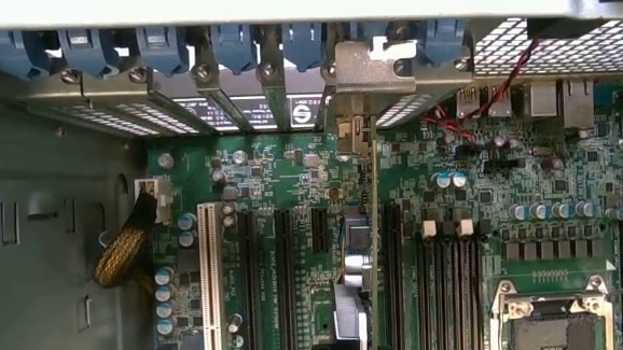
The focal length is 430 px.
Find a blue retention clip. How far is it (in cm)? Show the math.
Pixel: (234, 44)
Edges: (213, 50), (256, 48)
Apparent span = sqrt((256 - 213)^2 + (50 - 48)^2) = 43 px
Physical span: about 1.2 cm
Depth = focal length * physical span / apparent span = 430 * 1.2 / 43 = 12.0 cm
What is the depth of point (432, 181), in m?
0.25
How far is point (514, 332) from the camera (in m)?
0.25
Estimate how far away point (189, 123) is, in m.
0.20
